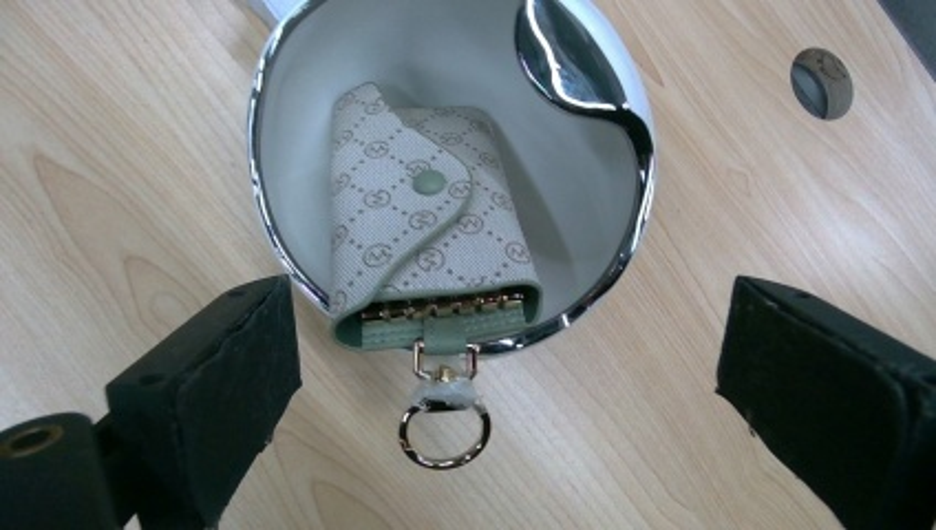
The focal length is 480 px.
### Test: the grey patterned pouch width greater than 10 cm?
no

